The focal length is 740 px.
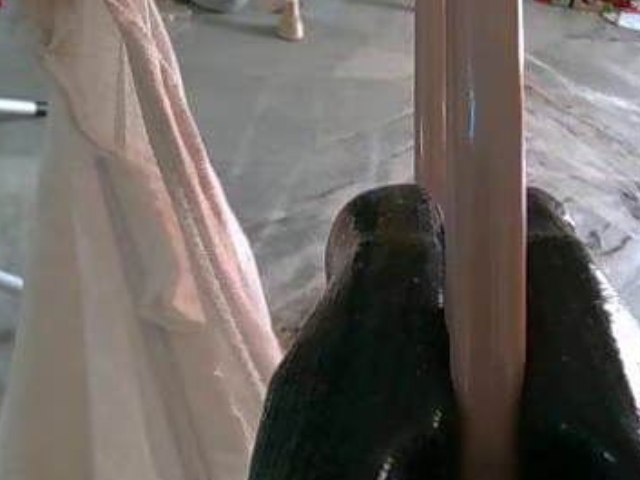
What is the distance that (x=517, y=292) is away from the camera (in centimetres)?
6.0

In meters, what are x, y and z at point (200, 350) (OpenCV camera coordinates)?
(-0.037, 0.035, 0.242)

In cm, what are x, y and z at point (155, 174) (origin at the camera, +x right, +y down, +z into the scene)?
(-5.4, -2.2, 25.4)

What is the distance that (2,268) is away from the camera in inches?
45.77

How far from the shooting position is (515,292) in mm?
60

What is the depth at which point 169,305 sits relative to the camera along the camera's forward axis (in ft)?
0.81

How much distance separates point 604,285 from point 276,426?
34mm

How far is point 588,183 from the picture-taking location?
1.42 meters

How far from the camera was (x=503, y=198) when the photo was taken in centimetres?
6.0

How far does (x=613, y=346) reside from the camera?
0.06 meters

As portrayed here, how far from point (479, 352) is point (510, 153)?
0.02 m

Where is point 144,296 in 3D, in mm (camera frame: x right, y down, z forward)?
(-56, 18, 251)

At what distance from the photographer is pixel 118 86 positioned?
254 millimetres

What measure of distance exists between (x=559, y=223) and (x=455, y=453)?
0.03 meters

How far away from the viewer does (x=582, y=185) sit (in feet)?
4.65

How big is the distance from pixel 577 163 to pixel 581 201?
126mm
